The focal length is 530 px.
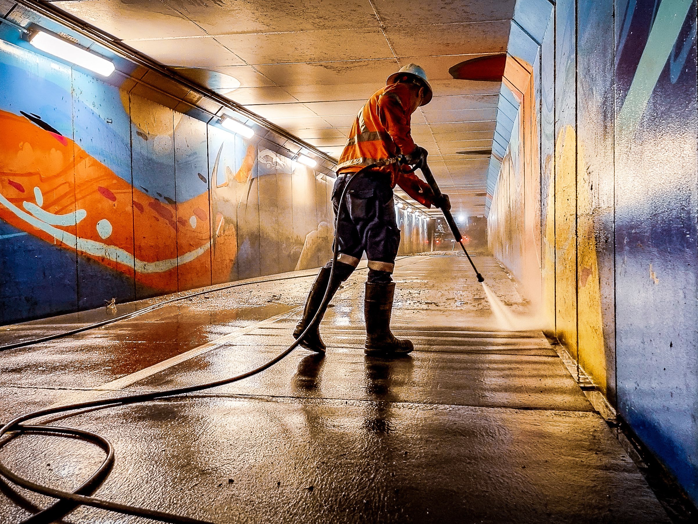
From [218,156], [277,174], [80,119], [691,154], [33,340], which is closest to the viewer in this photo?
[691,154]

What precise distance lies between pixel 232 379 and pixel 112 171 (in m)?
5.19

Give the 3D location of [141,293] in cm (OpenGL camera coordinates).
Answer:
(-289, -43, -751)

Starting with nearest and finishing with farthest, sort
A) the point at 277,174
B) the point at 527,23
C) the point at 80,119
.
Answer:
the point at 527,23, the point at 80,119, the point at 277,174

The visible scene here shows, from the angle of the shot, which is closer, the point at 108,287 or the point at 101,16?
the point at 101,16

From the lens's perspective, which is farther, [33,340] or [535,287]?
[535,287]

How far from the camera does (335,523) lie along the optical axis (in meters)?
1.40

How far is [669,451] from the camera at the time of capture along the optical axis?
157cm

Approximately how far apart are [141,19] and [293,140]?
22.5ft

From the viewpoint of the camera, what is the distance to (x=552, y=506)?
4.79 feet

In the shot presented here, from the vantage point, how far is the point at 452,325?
4.69 m

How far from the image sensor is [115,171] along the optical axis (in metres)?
7.02

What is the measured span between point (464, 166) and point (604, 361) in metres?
14.3

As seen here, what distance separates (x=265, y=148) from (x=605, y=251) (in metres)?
10.4

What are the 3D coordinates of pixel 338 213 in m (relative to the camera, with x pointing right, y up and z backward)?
(-0.06, 0.32, -3.47)

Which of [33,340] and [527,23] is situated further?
[527,23]

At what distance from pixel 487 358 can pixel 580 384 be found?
0.76 m

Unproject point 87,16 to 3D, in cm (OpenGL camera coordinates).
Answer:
(-266, 250, -547)

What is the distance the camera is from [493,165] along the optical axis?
15.5m

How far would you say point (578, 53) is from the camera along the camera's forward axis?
116 inches

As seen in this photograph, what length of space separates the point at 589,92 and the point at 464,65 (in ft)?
15.4

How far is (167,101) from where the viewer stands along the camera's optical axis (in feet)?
26.7

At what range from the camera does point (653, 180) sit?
5.30 feet
